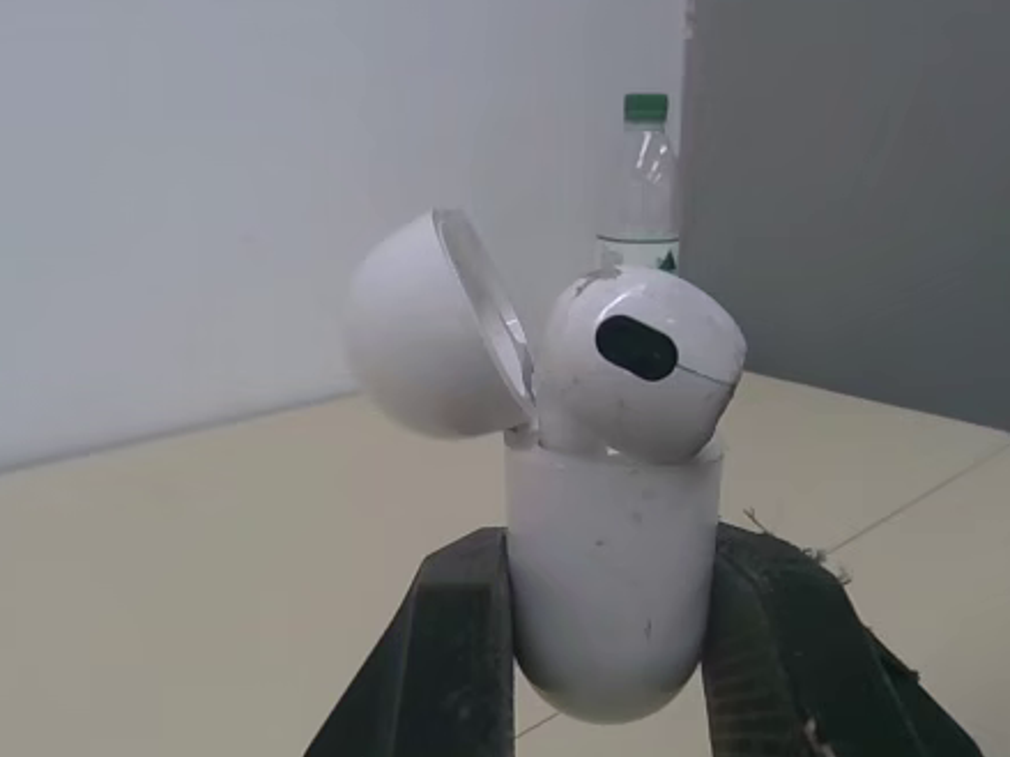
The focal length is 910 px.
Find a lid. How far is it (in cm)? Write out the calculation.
Location: (426, 325)
Edges: (386, 240), (477, 436)
Size in the image = √((477 − 386)² + (436 − 240)²) = 216 px
Real size ≈ 1.9 cm
Depth = focal length × real size ÷ size in the image = 910 × 1.9 ÷ 216 = 8.0 cm
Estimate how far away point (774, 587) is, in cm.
7.9
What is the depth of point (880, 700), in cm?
6.7
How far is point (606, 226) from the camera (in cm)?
71.3
